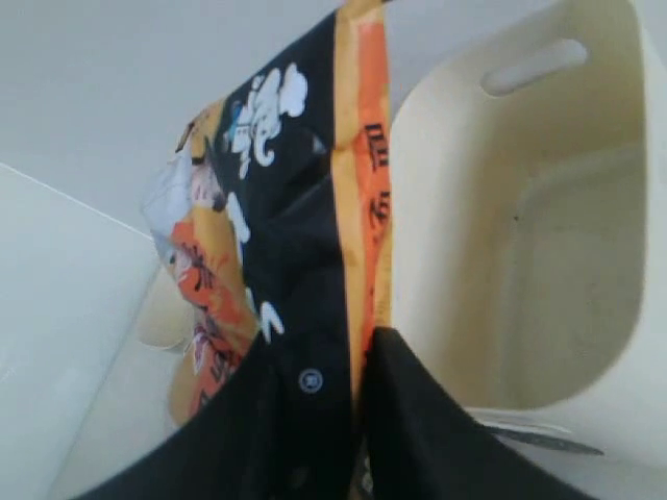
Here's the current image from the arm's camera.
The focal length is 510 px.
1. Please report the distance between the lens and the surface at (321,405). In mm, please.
Roughly 89 mm from the viewpoint.
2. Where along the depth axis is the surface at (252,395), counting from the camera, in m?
Looks like 0.080 m.
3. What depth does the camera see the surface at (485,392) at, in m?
The surface at (485,392) sits about 0.394 m away.
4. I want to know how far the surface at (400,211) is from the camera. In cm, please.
Around 38.6 cm.
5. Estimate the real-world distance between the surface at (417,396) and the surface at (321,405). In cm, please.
About 1.8 cm.
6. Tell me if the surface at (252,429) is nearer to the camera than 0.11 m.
yes
